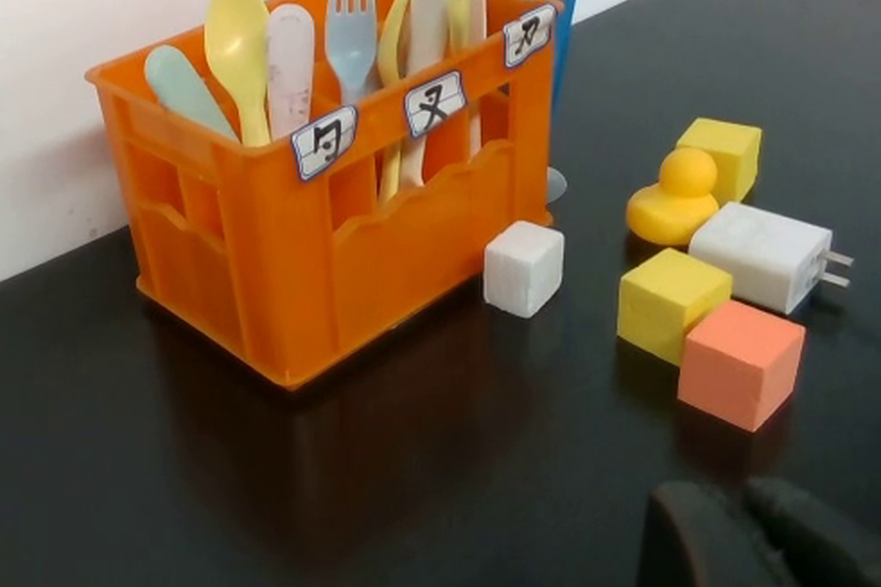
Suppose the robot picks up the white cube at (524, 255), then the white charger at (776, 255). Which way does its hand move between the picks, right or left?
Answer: Right.
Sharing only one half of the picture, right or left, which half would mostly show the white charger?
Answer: Right.
